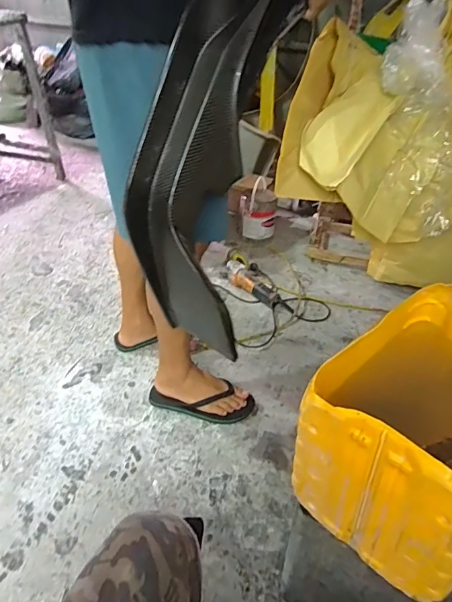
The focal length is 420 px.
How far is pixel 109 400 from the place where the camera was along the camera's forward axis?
1.177m

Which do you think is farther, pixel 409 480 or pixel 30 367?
pixel 30 367

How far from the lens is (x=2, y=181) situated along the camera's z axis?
236.3 centimetres

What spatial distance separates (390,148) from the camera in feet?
4.066

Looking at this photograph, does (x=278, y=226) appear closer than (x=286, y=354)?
No

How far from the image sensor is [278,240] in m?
1.923

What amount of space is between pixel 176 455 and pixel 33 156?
2044mm

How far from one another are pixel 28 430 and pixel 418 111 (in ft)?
4.790

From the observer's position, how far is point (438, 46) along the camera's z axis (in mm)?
1351

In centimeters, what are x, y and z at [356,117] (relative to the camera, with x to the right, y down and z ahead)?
(40.6, -57.2, 127.4)

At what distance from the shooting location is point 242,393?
1171mm

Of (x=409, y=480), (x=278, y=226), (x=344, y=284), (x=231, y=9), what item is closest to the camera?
(x=409, y=480)

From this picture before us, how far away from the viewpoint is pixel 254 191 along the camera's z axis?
181.7cm

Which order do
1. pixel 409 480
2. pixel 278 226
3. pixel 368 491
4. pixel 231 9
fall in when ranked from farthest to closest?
pixel 278 226, pixel 231 9, pixel 368 491, pixel 409 480

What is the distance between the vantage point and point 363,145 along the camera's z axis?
1252 millimetres

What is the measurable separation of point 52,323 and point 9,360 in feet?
0.611

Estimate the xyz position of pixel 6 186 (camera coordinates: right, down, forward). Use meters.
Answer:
(-1.250, -0.656, 2.335)

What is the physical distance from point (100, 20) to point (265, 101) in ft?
6.163

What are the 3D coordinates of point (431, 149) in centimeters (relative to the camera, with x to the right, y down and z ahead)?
(61.5, -45.6, 123.3)

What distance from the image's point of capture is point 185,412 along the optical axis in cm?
114.4

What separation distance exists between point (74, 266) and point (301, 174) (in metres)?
0.983

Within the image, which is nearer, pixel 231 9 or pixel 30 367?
pixel 231 9

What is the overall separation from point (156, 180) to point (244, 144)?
1608 mm
